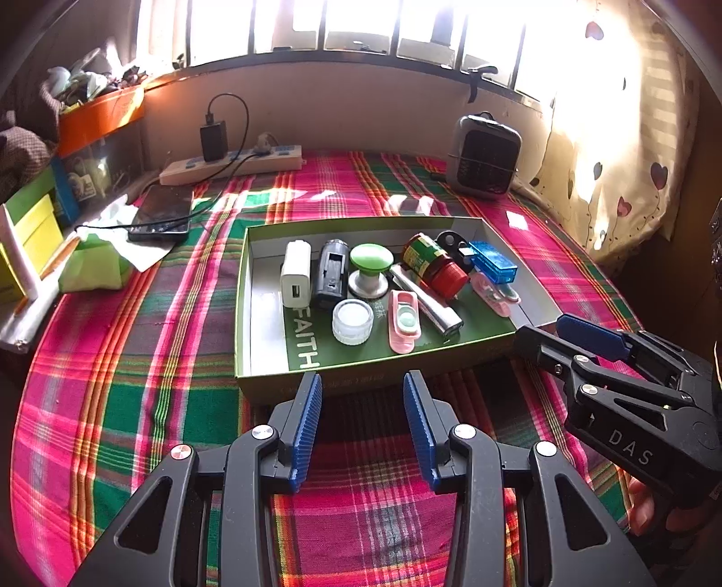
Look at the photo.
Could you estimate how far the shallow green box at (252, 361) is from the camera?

172 millimetres.

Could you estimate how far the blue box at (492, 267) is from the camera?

217 millimetres.

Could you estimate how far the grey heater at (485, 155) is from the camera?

357 millimetres.

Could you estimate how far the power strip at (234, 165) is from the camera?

378 millimetres.

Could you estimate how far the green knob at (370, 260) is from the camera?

208 millimetres.

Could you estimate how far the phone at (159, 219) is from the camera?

250 millimetres.

